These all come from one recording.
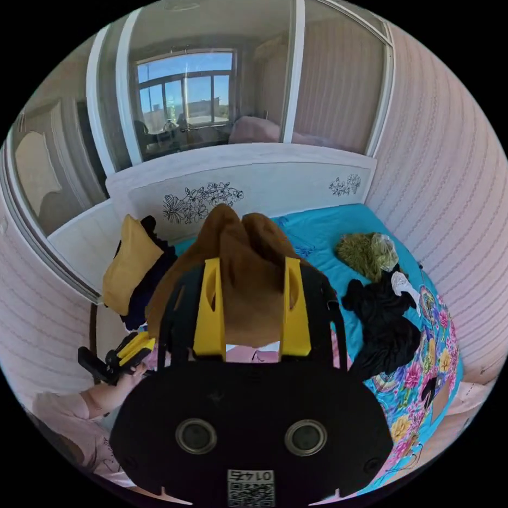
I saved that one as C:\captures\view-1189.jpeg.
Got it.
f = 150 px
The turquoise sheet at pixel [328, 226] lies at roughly 39.7 inches from the camera.
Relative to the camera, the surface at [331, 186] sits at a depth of 40.7 inches.
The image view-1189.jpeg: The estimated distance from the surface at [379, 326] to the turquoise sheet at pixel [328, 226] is 28.6 inches.
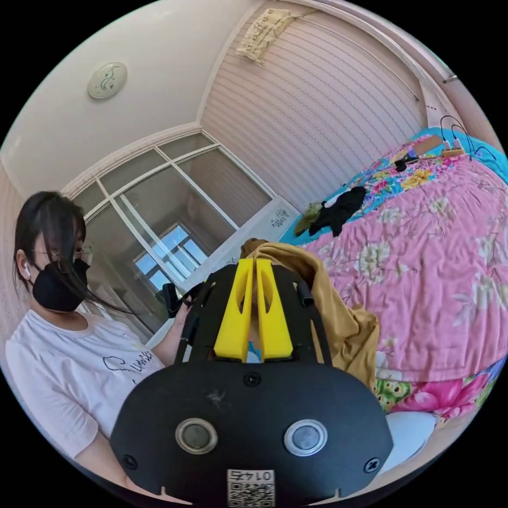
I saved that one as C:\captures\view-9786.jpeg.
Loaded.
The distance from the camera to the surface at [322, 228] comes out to 48.0 inches.
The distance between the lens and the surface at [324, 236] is 41.2 inches.
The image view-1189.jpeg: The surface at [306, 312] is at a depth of 2.9 inches.
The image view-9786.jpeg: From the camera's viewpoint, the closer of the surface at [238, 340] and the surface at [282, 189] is the surface at [238, 340].
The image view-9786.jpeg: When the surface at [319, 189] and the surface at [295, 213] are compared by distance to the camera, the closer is the surface at [319, 189].
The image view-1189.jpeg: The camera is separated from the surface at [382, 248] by 30.7 inches.
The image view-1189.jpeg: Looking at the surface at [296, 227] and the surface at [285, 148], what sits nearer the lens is the surface at [285, 148].
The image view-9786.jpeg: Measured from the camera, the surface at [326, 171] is 69.3 inches away.
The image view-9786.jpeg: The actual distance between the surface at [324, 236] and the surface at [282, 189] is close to 63.9 inches.
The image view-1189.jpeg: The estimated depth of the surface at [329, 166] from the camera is 35.9 inches.
